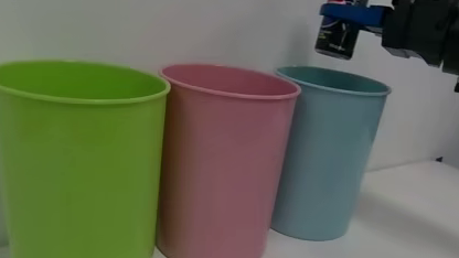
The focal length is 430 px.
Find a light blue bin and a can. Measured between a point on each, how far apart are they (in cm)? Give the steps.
Light blue bin: at (333, 129), depth ~ 53.5 cm
Can: at (333, 39), depth ~ 52.2 cm
Gap in the image plane ~ 10.7 cm
Depth gap = 53.5 - 52.2 = 1.3 cm
Total distance = sqrt(gap in the image plane**2 + depth gap**2) = sqrt(10.7**2 + 1.3**2) = 10.8 cm
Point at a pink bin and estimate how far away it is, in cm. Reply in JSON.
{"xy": [223, 146], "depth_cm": 44.5}
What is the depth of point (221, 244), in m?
0.50
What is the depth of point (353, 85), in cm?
62.1
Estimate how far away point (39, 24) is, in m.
0.46
